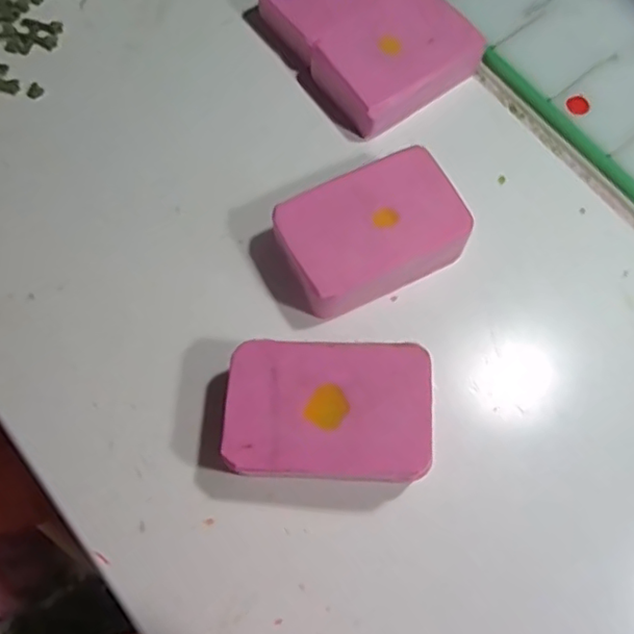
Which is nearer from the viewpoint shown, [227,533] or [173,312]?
[227,533]

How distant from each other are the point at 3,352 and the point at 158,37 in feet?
0.53

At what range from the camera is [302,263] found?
23.1 centimetres

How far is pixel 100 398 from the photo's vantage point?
23.6 cm

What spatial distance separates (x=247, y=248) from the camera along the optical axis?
0.850 ft

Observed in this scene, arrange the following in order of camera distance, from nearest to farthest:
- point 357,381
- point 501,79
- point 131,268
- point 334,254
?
point 357,381 < point 334,254 < point 131,268 < point 501,79

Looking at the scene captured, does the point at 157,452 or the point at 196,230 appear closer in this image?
the point at 157,452

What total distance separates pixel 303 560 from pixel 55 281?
0.484 feet

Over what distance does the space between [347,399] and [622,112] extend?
0.19m

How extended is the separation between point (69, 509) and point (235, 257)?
4.49 inches

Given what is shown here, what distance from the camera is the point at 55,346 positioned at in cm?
24.4

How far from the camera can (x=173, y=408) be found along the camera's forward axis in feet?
0.77

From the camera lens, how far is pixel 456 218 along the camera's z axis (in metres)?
0.24

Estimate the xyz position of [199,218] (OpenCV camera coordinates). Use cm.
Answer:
(-5.0, -4.2, 26.2)

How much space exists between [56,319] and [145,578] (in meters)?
0.11

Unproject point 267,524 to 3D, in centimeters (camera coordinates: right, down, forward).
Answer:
(-1.8, 7.5, 21.9)

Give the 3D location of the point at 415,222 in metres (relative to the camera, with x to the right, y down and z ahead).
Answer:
(0.039, -0.037, 0.237)

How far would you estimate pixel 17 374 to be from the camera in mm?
239

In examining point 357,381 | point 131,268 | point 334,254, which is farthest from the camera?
point 131,268

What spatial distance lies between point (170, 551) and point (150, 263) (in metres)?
0.11

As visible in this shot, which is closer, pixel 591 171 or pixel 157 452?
pixel 157 452

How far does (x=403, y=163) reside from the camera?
0.25m

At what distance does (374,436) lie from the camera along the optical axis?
201mm
